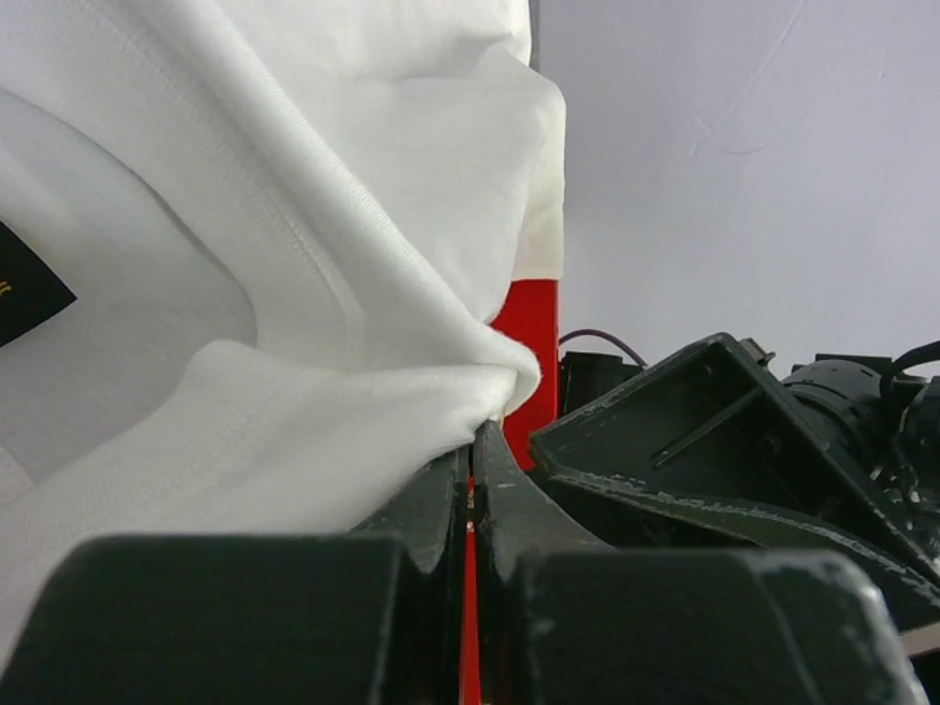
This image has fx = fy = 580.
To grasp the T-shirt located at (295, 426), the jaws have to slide left.
